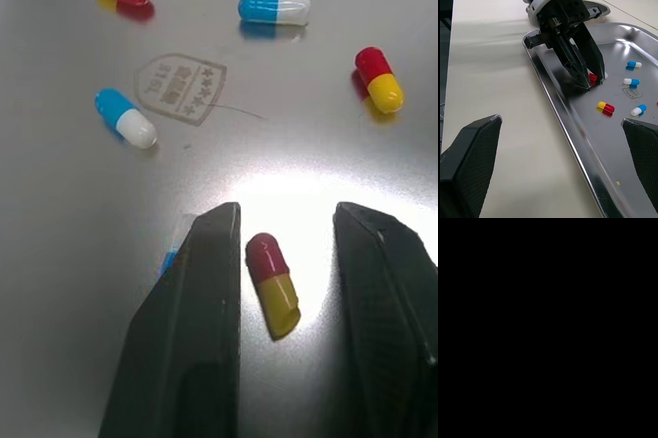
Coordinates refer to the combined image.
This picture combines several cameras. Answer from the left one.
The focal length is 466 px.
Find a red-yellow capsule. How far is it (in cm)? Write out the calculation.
Pixel: (274, 282)
Edge pixels: (256, 234), (289, 333)
Size in the image = √((289 - 256)² + (333 - 234)²) = 104 px
True size ≈ 2.1 cm
Depth = focal length × true size / size in the image = 466 × 2.1 / 104 = 9.4 cm
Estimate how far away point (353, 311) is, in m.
0.087
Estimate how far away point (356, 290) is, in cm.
8.6
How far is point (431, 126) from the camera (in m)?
0.113
